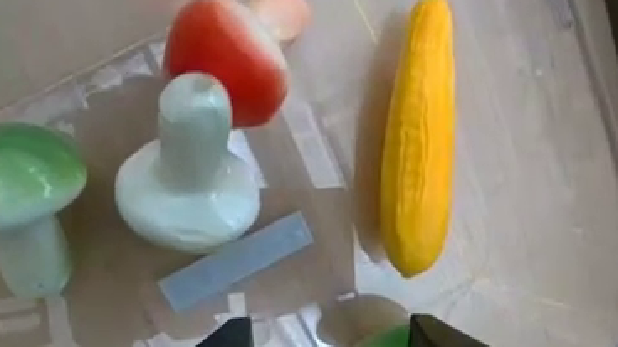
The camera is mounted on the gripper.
Question: Quick one: in the image, is the white mushroom near x=187, y=170 right of the yellow corn cob near x=417, y=128 or left of it?
Answer: left

Question: Is the end effector offset to the left relative to the green mushroom near x=5, y=195? (yes/no)
Answer: No

Question: Imagine sliding the yellow corn cob near x=417, y=128 to where the red-capped mushroom near x=227, y=56 is: how far left/right, up/down and forward/back does it go, by the camera's axes? Report lengths in inches. Use signs: + is right and up and forward.
Answer: (-1.6, +0.3, -0.9)

